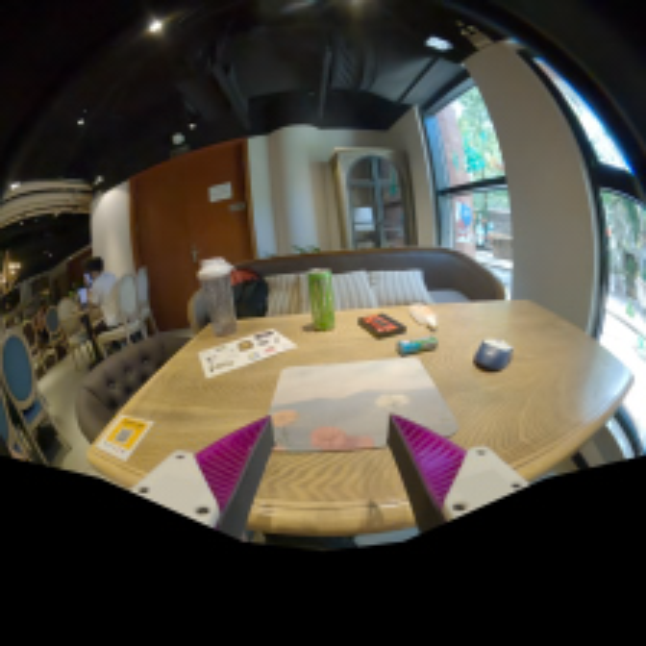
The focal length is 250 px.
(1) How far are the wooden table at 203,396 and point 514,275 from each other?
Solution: roughly 1.70 meters
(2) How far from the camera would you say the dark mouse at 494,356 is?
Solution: roughly 0.38 meters
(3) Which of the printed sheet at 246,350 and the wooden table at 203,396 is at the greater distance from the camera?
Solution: the printed sheet
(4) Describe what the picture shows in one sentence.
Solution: A two-fingered gripper is held over a wooden table with a mat, a mouse, a tall green container and other small items on it, in a café-like room with a cushioned sofa and large windows.
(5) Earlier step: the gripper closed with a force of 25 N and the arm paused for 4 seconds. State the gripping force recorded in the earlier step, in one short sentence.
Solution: The gripping force was 25 N.
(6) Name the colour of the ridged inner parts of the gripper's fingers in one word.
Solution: Purple
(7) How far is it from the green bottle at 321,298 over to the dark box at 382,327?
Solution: roughly 0.16 meters
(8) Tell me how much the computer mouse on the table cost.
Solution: I can't tell what the mouse cost from a photo.
